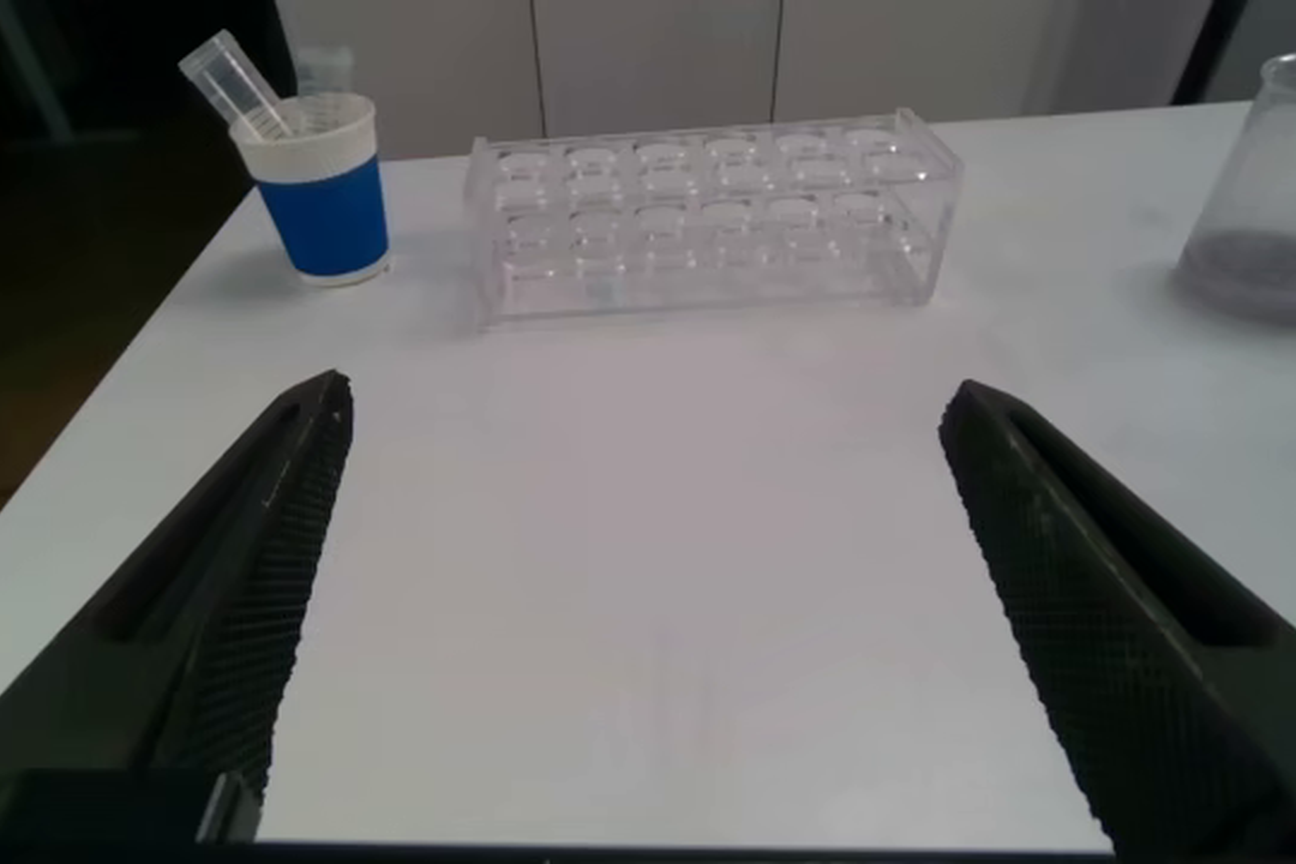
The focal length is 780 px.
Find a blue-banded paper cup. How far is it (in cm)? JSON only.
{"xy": [313, 171], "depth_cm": 40.8}
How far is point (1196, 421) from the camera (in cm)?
32.5
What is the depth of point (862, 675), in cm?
24.6
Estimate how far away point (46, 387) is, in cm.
178.1
